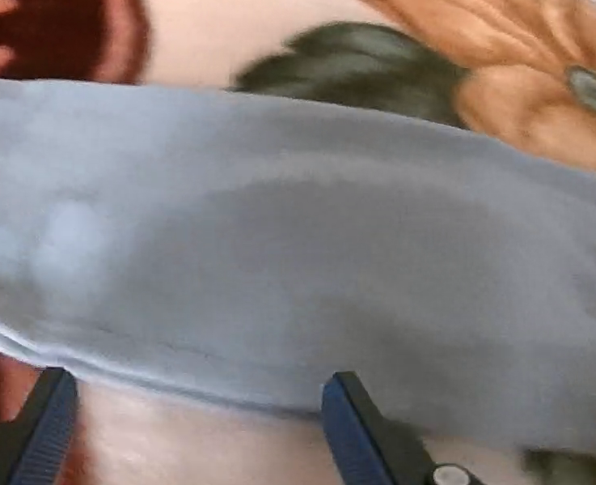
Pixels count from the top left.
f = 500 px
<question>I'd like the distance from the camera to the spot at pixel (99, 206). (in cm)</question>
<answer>Approximately 18.8 centimetres.</answer>
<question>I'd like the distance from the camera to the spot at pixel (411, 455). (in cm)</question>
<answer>Approximately 8.7 centimetres.</answer>
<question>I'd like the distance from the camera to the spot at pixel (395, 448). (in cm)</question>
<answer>Approximately 8.9 centimetres.</answer>
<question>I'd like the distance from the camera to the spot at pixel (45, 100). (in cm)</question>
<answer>Approximately 20.7 centimetres.</answer>
